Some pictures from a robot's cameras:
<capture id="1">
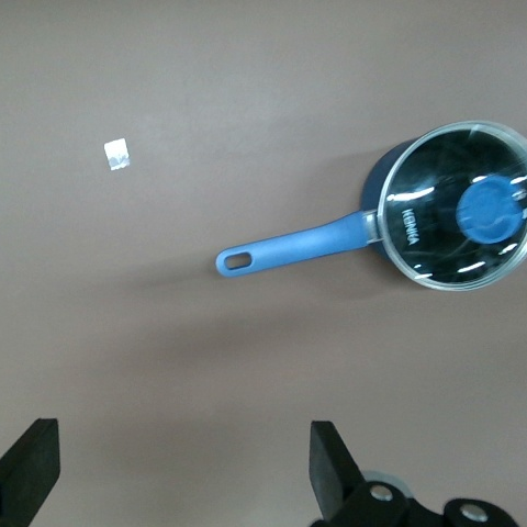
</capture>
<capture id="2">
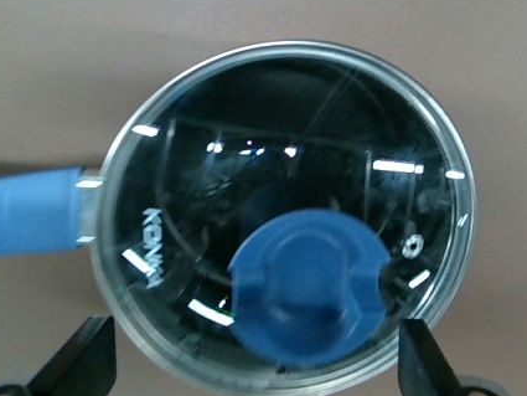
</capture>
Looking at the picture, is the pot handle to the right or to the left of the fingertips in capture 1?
right
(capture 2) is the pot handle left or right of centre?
left
